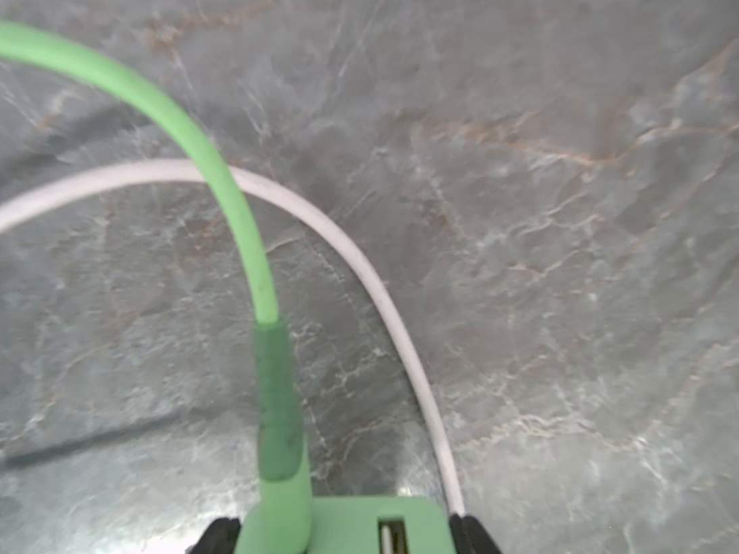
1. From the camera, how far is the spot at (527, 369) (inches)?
4.8 inches.
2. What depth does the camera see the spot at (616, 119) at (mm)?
114 millimeters.
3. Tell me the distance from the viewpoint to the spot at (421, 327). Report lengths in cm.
11.6 centimeters.
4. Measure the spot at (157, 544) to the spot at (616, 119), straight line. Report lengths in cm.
15.5 centimeters.
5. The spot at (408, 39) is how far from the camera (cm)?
10.5 centimeters.
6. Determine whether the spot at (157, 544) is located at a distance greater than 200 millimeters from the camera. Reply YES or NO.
NO.
